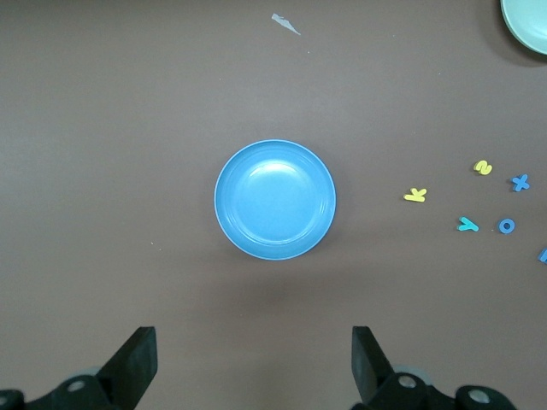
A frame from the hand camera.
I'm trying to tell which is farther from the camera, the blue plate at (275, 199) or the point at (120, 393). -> blue plate at (275, 199)
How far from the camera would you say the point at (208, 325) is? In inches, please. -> 23.4
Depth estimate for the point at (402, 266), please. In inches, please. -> 22.4
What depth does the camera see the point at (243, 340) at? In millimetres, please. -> 595
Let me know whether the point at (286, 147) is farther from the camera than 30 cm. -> Yes
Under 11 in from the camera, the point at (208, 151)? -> No
